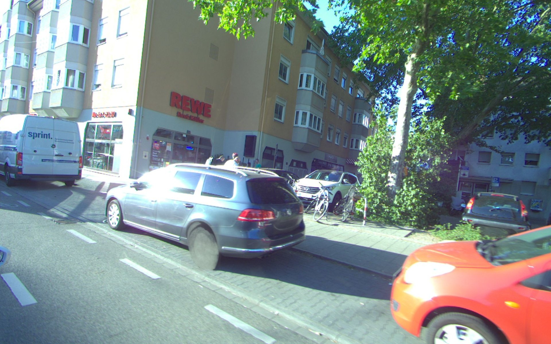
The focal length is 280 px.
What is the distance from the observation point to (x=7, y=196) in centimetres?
848

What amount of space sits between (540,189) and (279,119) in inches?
1088

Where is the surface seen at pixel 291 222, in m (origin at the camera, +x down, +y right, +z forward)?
(0.67, 0.24, 4.60)

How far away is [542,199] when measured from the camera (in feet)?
92.3

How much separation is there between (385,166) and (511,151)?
29.1 meters

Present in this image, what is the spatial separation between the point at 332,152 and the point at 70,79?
21.7m

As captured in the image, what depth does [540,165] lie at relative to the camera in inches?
1117

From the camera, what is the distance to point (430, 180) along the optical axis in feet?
38.1

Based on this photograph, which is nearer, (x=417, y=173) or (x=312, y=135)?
(x=417, y=173)

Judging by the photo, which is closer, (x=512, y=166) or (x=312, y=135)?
(x=312, y=135)

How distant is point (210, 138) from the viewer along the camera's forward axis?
62.5 feet

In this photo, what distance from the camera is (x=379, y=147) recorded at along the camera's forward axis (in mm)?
11323

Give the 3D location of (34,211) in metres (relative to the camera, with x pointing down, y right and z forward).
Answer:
(0.75, -5.90, 6.90)

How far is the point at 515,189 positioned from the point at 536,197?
1776mm

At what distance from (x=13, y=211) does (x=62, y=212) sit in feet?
3.05

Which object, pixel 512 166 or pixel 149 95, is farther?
pixel 512 166

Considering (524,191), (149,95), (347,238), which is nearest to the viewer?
(347,238)

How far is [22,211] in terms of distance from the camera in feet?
22.2

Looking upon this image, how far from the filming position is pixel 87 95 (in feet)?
59.7

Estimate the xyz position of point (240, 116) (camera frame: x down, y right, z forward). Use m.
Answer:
(-4.16, -2.48, 19.34)

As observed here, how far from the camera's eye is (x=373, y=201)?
946 centimetres

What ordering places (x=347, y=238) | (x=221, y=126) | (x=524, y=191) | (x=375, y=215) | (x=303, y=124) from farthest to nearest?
(x=524, y=191), (x=303, y=124), (x=221, y=126), (x=375, y=215), (x=347, y=238)

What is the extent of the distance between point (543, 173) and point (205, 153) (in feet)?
107
